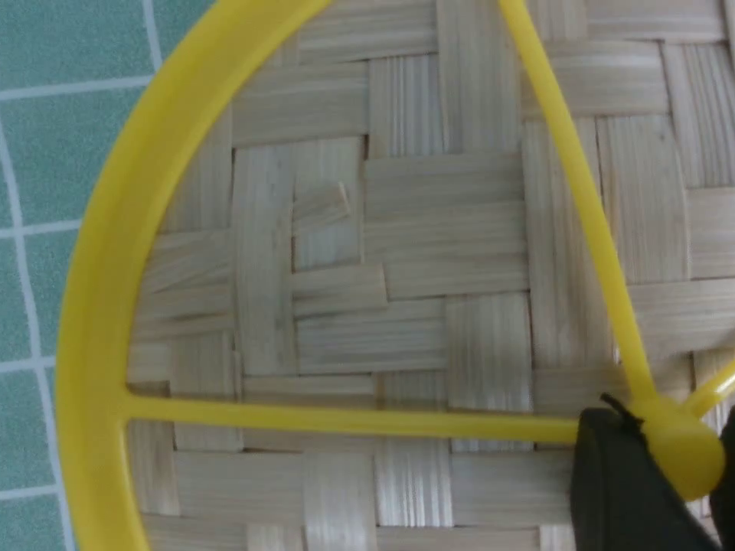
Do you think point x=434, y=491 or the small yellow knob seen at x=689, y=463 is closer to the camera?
The small yellow knob seen at x=689, y=463.
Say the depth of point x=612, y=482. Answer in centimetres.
9.1 cm.
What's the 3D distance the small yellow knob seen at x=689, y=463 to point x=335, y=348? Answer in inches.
2.7 in.
